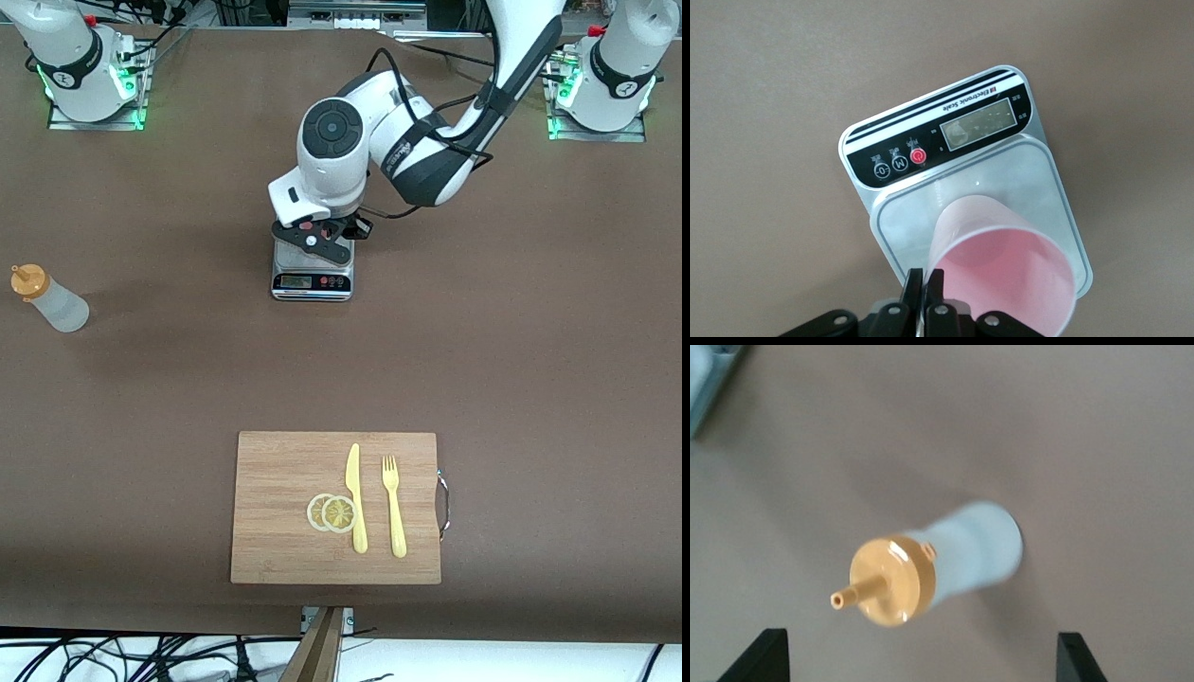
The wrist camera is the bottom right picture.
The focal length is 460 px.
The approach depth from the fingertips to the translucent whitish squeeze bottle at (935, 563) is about 11.4 centimetres.
